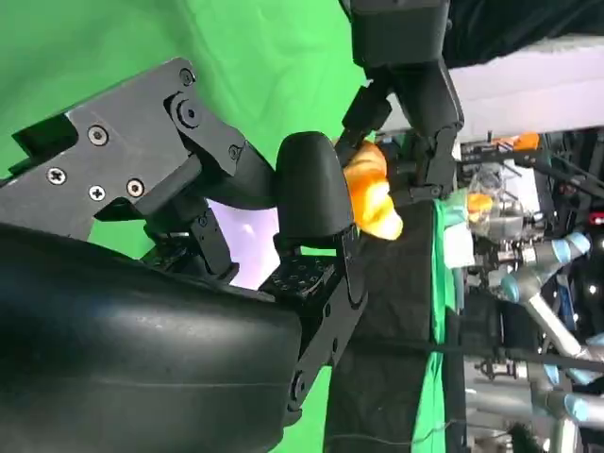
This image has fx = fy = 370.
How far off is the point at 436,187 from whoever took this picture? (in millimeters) 290
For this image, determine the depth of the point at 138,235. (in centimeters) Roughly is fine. 24
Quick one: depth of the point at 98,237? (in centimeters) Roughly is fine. 22
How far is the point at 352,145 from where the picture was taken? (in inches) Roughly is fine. 11
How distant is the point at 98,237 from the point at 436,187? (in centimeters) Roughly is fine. 24
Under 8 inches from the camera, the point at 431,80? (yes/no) no
